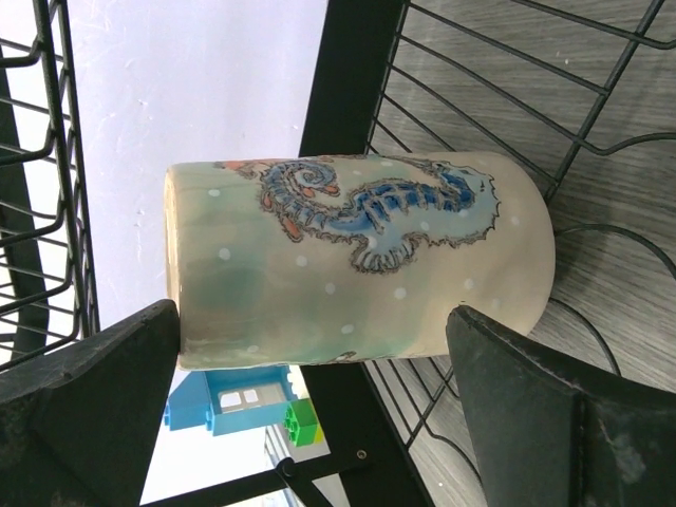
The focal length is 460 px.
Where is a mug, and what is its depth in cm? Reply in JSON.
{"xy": [332, 250], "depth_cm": 14.3}
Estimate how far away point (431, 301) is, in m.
0.155
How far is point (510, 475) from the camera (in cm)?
10.1
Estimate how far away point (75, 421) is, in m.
0.085
